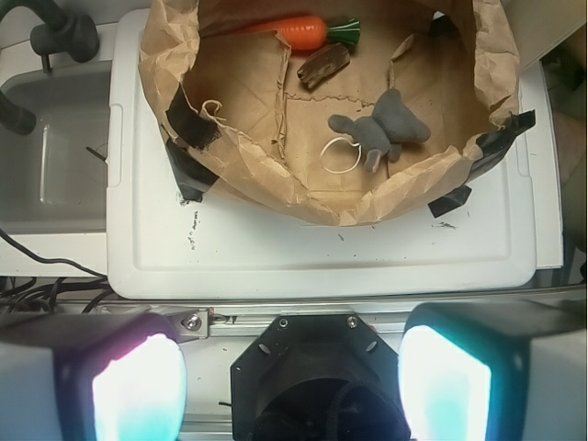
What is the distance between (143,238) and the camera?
0.285 meters

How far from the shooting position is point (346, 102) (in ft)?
0.947

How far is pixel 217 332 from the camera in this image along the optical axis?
0.277 m

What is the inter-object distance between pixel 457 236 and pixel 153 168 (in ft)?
0.967

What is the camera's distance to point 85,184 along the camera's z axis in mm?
303

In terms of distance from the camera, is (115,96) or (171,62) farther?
(115,96)

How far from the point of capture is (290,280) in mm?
278

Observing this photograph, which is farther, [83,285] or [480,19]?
[83,285]

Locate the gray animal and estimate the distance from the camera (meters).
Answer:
[381, 128], 0.253 meters

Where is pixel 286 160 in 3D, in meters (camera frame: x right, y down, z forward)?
(0.006, -0.060, 0.282)

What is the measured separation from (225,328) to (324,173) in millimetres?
170

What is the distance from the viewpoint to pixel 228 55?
0.931 ft

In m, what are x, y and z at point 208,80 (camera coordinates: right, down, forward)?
(-0.069, -0.139, 0.286)

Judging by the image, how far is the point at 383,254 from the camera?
0.914 feet

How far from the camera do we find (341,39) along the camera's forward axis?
10.77 inches

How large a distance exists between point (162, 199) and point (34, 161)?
163mm

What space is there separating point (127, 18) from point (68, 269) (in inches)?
10.46

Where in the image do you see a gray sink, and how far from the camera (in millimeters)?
(50, 147), 311 millimeters
